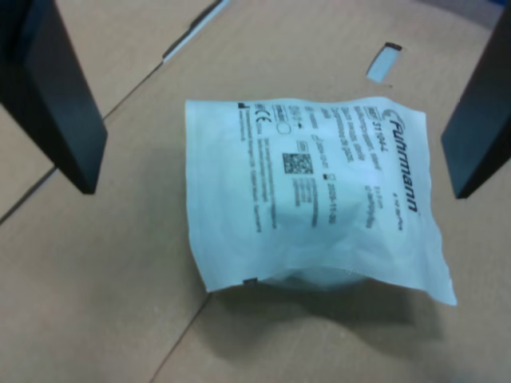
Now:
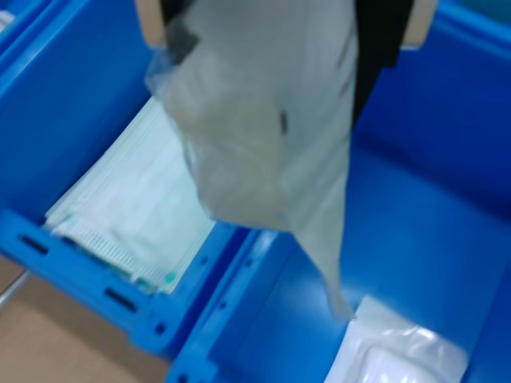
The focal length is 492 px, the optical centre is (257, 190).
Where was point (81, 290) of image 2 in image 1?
out of view
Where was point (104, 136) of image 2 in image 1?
out of view
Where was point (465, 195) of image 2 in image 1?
out of view
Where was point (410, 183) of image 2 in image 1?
out of view
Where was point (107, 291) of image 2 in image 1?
out of view
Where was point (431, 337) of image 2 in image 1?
out of view
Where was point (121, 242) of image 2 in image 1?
out of view
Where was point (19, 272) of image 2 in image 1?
out of view
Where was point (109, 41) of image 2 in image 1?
out of view
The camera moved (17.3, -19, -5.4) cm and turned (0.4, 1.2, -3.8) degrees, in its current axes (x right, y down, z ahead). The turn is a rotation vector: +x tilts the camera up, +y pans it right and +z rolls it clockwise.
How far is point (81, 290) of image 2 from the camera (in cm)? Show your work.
Same point in image 1: out of view, so can't triangulate
Depth by eye ≈ 26.5 cm
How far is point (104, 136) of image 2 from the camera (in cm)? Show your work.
Same point in image 1: out of view, so can't triangulate
Depth by eye ≈ 34.8 cm
